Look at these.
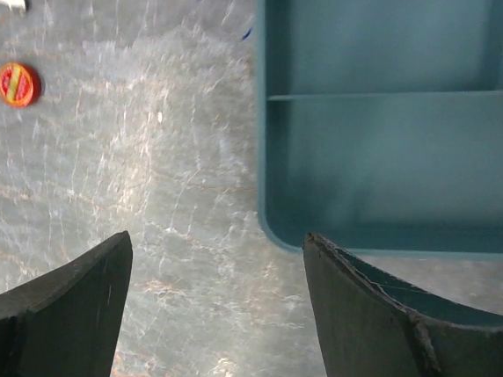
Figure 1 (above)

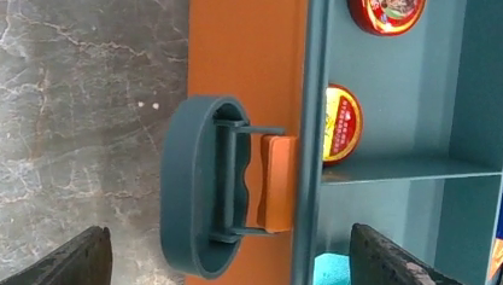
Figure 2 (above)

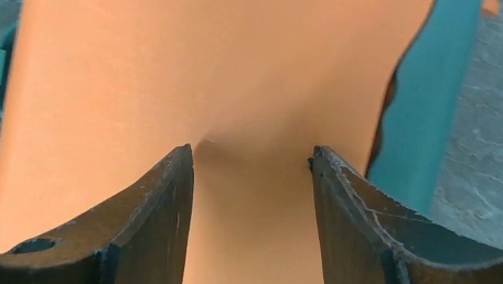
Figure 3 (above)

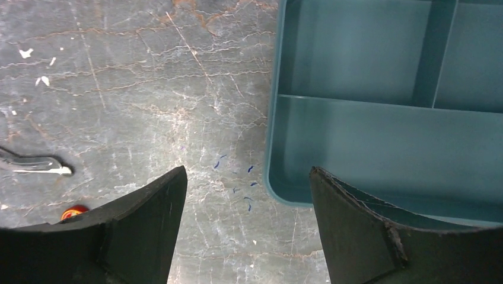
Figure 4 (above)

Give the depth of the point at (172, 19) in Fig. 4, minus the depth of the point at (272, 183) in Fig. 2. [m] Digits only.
0.056

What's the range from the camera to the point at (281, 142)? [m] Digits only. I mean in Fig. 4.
0.204

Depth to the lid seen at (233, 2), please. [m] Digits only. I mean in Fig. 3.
0.149

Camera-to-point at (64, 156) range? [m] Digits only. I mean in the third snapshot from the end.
0.240

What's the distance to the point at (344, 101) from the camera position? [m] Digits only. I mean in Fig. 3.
0.151

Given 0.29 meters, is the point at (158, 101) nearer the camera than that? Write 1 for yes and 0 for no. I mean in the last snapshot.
1

